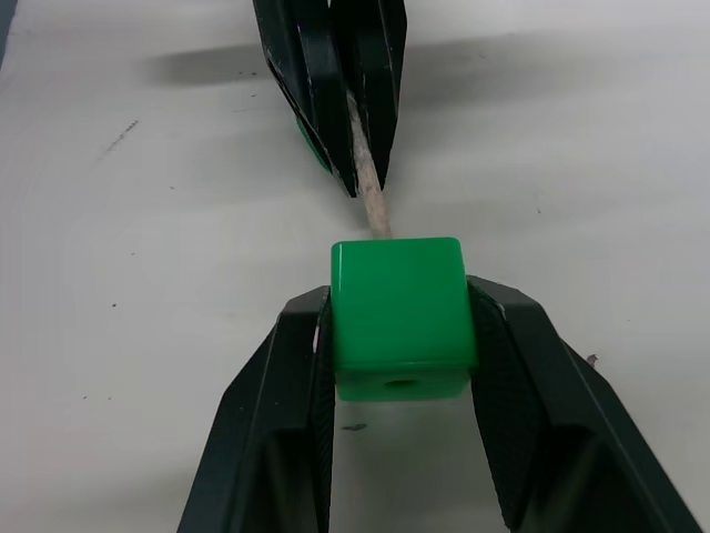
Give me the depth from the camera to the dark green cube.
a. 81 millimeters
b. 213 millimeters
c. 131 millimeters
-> a
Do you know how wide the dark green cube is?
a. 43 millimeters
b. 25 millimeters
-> b
